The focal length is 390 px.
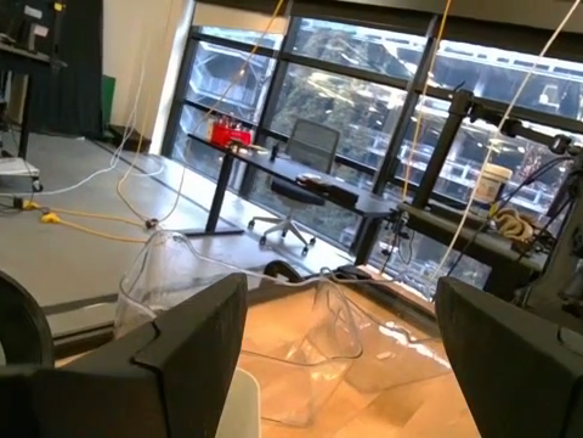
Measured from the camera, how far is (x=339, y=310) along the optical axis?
22.74 inches

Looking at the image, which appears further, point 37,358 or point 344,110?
point 344,110

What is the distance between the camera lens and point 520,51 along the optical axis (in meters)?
2.993

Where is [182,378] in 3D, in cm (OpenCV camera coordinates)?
(-1.8, 2.7, 6.7)

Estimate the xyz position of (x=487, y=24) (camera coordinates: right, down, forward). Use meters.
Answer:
(1.571, -1.551, 3.088)

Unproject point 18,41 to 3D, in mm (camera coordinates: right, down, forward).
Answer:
(-1848, -1198, 2708)

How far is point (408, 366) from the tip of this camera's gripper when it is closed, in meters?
0.569

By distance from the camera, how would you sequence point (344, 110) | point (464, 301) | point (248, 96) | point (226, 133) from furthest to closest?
point (248, 96)
point (344, 110)
point (226, 133)
point (464, 301)

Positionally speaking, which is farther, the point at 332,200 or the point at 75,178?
the point at 75,178

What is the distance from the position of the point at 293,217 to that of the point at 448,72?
6.273ft

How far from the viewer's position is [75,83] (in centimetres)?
462.4

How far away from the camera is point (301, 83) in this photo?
4.107m

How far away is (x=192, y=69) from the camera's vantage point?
494.7cm

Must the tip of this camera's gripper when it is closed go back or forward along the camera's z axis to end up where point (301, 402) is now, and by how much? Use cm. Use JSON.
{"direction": "forward", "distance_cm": 35.1}

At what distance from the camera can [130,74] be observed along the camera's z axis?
4.949 metres

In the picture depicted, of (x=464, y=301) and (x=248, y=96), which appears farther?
(x=248, y=96)

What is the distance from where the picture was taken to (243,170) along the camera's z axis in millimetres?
4606

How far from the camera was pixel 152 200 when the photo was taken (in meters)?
3.627

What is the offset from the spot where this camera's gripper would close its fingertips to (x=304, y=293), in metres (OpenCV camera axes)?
(0.011, 0.122, 0.640)

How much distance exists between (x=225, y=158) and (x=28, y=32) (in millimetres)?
1544

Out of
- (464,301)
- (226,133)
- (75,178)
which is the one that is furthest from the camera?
(75,178)

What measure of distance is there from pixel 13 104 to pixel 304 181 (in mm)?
2830

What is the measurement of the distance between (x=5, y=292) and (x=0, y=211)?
2868mm

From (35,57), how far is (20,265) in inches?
57.99

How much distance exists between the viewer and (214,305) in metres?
0.084

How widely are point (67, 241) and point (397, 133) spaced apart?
2734mm

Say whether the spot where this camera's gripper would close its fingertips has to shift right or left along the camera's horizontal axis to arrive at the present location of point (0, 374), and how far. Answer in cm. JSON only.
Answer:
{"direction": "left", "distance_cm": 4.0}
